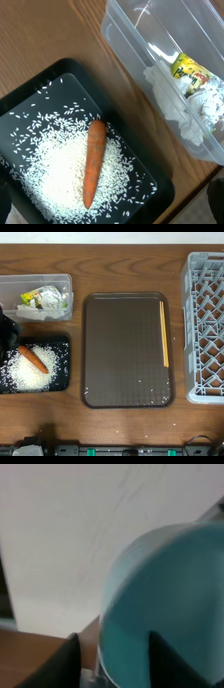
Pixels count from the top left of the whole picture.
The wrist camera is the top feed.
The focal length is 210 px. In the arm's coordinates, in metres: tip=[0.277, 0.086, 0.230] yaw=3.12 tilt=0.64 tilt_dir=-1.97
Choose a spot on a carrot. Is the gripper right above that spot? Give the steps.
Carrot: at (93, 161)
Spot straight below the gripper: (66, 157)
Error right in the image ≈ 0.038 m
Error up in the image ≈ -0.004 m
Image right, in the arm's axes = (cos(yaw), sin(yaw)) = (cos(3.12), sin(3.12)) = (-1.000, 0.022)
Image up, in the arm's axes = (-sin(yaw), cos(yaw)) = (-0.022, -1.000)
Move = error right × image right + error up × image up = 0.038 × (-1.000, 0.022) + (-0.004) × (-0.022, -1.000) = (-0.038, 0.005) m
New position = tip + move = (0.277, 0.086) + (-0.038, 0.005) = (0.239, 0.091) m
Distance to move = √((-0.038)² + 0.005²) = 0.038 m
Lined up (within 0.02 m)? 0.038 ≥ 0.02, so no
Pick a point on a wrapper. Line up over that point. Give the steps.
Wrapper: at (194, 74)
Spot straight below the gripper: (66, 157)
Error right in the image ≈ 0.201 m
Error up in the image ≈ 0.138 m
Image right, in the arm's axes = (cos(yaw), sin(yaw)) = (cos(3.12), sin(3.12)) = (-1.000, 0.022)
Image up, in the arm's axes = (-sin(yaw), cos(yaw)) = (-0.022, -1.000)
Move = error right × image right + error up × image up = 0.201 × (-1.000, 0.022) + 0.138 × (-0.022, -1.000) = (-0.204, -0.134) m
New position = tip + move = (0.277, 0.086) + (-0.204, -0.134) = (0.073, -0.048) m
Distance to move = √((-0.204)² + (-0.134)²) = 0.244 m
Lined up before moving (within 0.02 m)? 0.244 ≥ 0.02, so no
